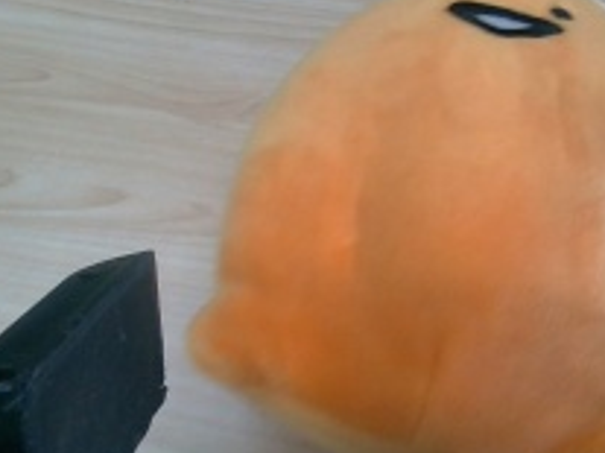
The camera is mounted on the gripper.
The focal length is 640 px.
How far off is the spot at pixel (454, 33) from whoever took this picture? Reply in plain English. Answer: From the lens, the spot at pixel (454, 33) is about 14.6cm away.
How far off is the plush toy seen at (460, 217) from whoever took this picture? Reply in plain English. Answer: From the lens, the plush toy seen at (460, 217) is about 12.9cm away.
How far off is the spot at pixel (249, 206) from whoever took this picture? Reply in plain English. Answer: From the lens, the spot at pixel (249, 206) is about 15.0cm away.
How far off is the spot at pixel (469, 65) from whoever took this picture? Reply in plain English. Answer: From the lens, the spot at pixel (469, 65) is about 14.1cm away.
